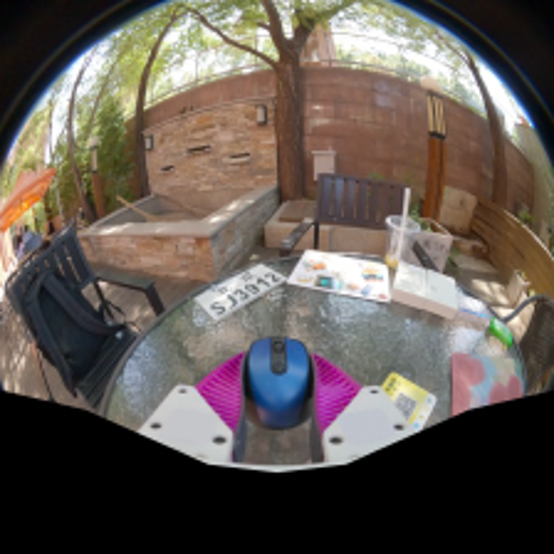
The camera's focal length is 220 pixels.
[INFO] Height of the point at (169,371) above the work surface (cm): 0
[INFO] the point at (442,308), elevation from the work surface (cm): 2
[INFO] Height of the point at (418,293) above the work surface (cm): 3
